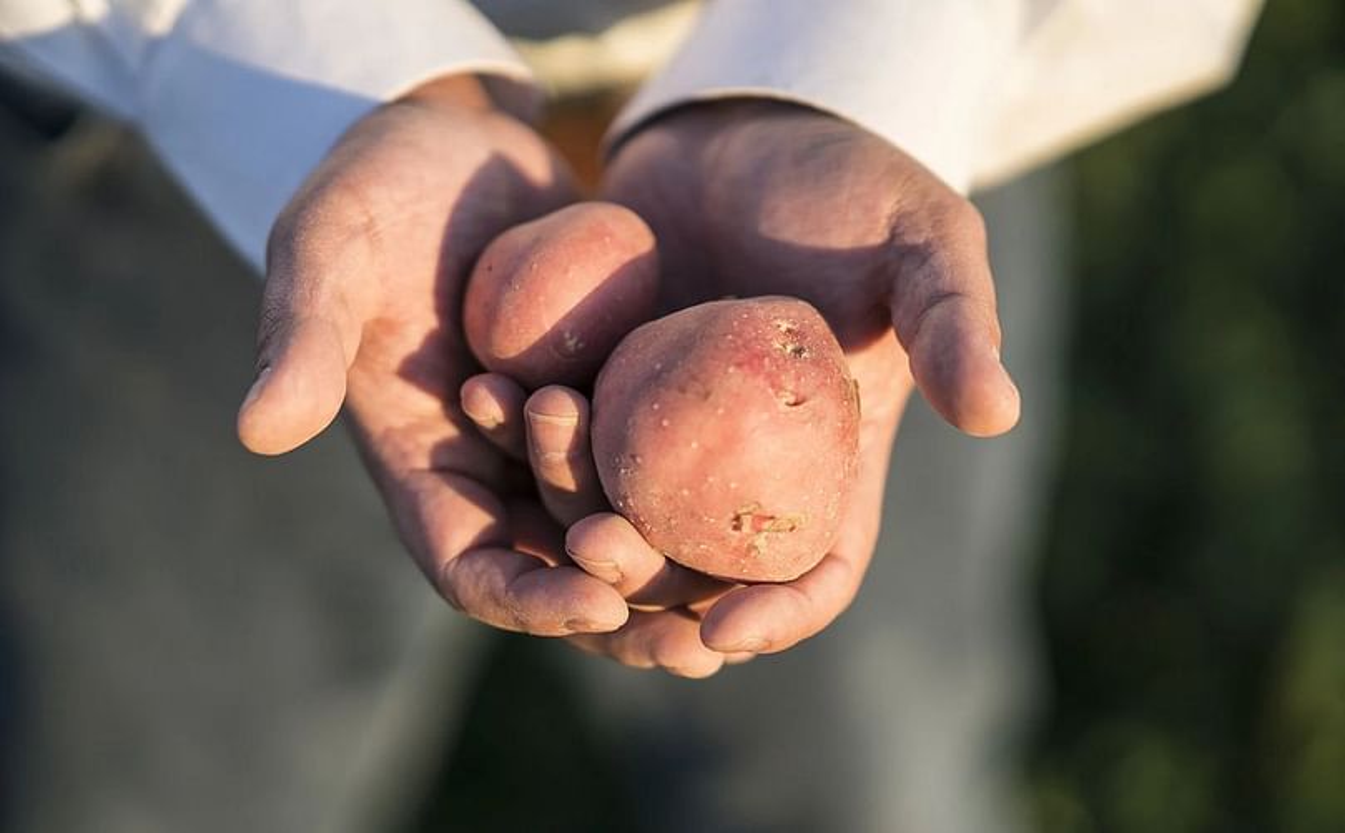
Question: Wider than 5 cm? I mean the small potato at (732, 438).
Options: No | Yes
Answer: Yes

Question: For this image, determine the depth of the small potato at (732, 438).
Options: 32.0 cm | 191.5 cm | 58.1 cm | 105.4 cm
Answer: 58.1 cm

